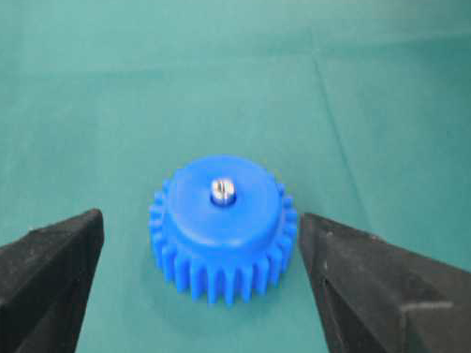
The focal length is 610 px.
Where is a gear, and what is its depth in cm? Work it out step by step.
Location: (222, 221)
Endpoints: (218, 297), (227, 155)
Apparent span = sqrt((227 - 218)^2 + (297 - 155)^2) = 142 px
Physical span: about 7.6 cm
Depth = focal length * physical span / apparent span = 610 * 7.6 / 142 = 32.6 cm
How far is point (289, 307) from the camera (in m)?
0.323
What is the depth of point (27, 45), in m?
0.445
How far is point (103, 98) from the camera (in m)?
0.414
